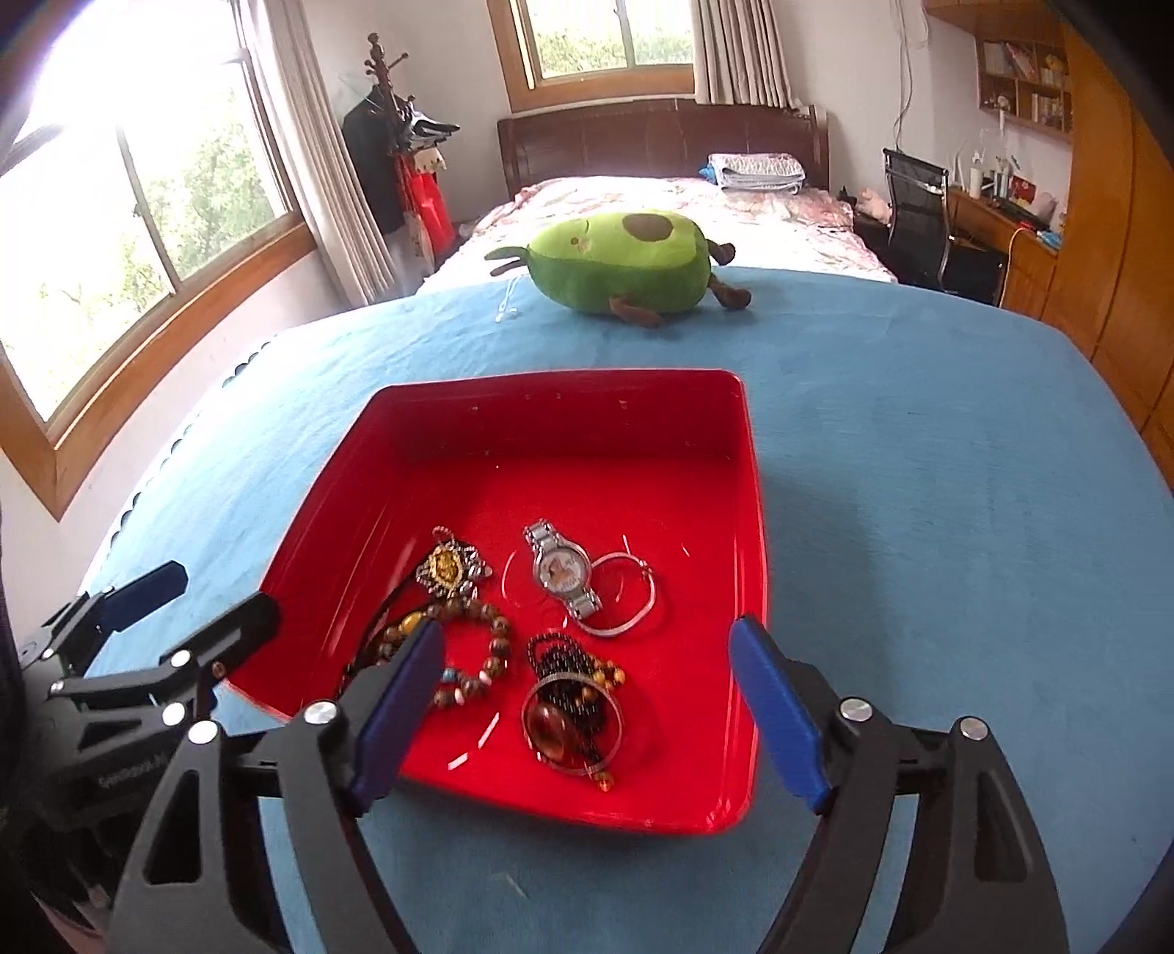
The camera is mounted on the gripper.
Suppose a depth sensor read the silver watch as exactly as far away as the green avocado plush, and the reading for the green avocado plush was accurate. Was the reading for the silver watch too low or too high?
Too high.

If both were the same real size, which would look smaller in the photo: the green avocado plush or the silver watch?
The green avocado plush.

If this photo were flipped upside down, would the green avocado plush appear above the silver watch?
No.

